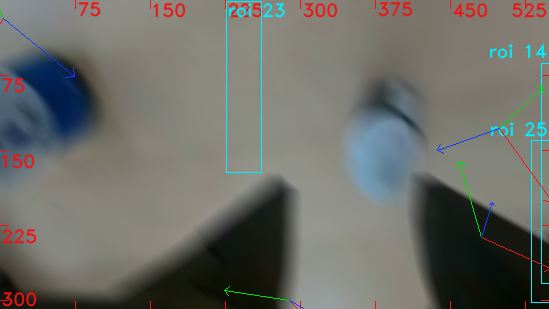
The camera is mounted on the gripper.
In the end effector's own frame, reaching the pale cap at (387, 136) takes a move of 1.5cm right, 0.5cm up and 2.6cm forward.
